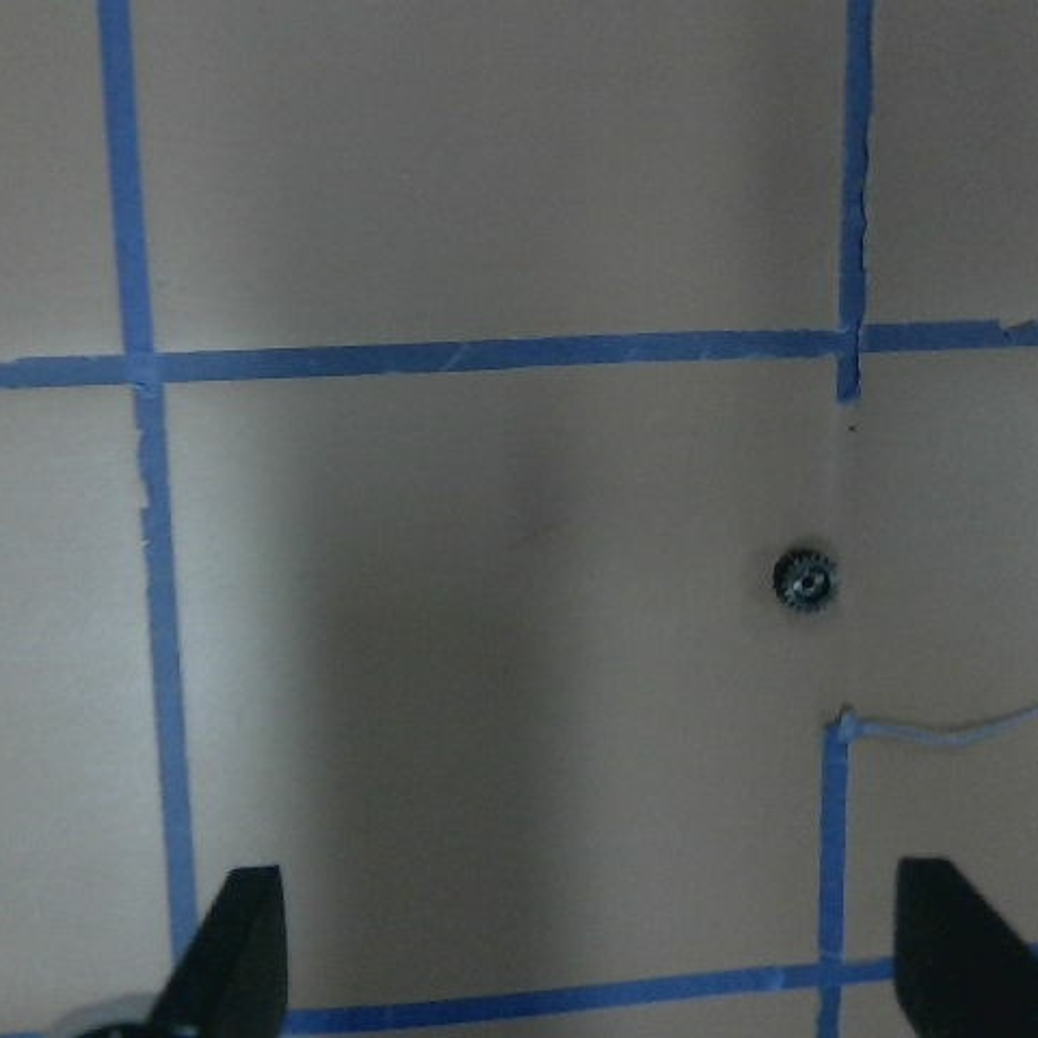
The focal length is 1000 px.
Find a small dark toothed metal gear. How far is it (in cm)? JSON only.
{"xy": [805, 574], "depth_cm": 36.0}
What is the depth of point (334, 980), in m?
0.375
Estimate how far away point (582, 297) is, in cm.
34.5
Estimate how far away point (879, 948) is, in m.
0.393
